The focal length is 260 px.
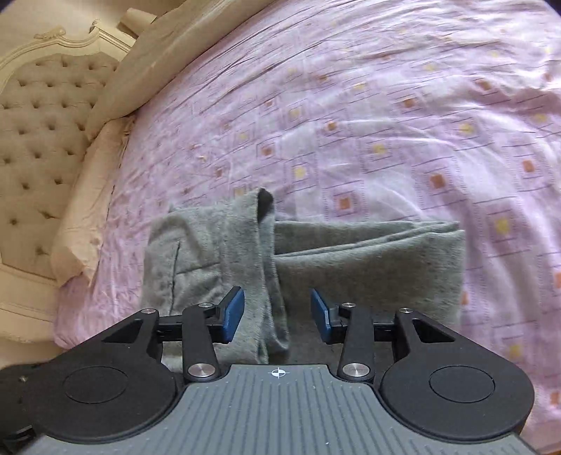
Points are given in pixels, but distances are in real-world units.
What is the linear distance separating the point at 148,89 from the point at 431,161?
91.2cm

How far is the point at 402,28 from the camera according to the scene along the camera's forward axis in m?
0.22

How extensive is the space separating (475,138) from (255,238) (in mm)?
204

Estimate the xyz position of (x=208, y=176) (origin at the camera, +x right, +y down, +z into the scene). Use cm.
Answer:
(-9.8, -8.0, 35.0)

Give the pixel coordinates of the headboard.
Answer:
[45, 116]

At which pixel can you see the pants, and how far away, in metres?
[266,266], 0.217 metres

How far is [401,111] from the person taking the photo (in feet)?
0.65

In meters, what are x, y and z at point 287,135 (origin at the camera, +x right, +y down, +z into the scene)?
(0.011, -0.110, 0.277)

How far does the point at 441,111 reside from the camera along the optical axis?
173 millimetres

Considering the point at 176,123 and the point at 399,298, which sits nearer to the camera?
the point at 399,298

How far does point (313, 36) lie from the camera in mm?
313

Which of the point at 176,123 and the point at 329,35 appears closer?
the point at 329,35

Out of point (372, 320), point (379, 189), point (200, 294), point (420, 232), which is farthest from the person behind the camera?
point (200, 294)

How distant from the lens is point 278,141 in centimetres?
28.3

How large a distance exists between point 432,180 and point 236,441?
197mm

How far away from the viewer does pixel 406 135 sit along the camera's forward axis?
191 mm

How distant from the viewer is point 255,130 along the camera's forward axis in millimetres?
317

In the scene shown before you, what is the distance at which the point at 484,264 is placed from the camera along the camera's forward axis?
5.16 inches

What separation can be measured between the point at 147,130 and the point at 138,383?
0.78 metres
